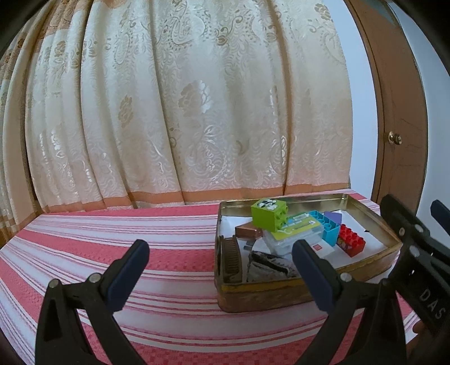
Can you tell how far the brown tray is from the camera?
146mm
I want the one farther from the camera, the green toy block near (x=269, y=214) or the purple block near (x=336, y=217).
the purple block
